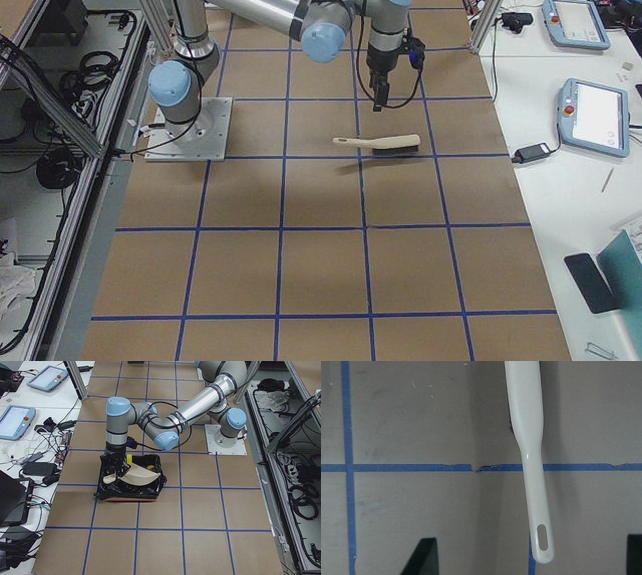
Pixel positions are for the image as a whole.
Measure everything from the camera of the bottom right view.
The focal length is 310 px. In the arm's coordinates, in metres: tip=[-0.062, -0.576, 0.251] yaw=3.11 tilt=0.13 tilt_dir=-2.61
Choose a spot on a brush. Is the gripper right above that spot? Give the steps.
Brush: at (525, 403)
Spot straight below the gripper: (497, 468)
Gap right in the picture ≈ 0.029 m
Gap up in the picture ≈ 0.083 m
Picture right, in the arm's axes = (cos(yaw), sin(yaw)) = (cos(3.11), sin(3.11)) = (-1.000, 0.032)
Picture up, in the arm's axes = (-sin(yaw), cos(yaw)) = (-0.032, -1.000)
Move = gap right * picture right + gap up * picture up = 0.029 * (-1.000, 0.032) + 0.083 * (-0.032, -1.000) = (-0.032, -0.082) m
Goal = tip + move = (-0.062, -0.576) + (-0.032, -0.082) = (-0.094, -0.658) m
Distance to move = sqrt((-0.032)^2 + (-0.082)^2) = 0.088 m
Lined up (within 0.02 m)? 0.088 >= 0.02, so no
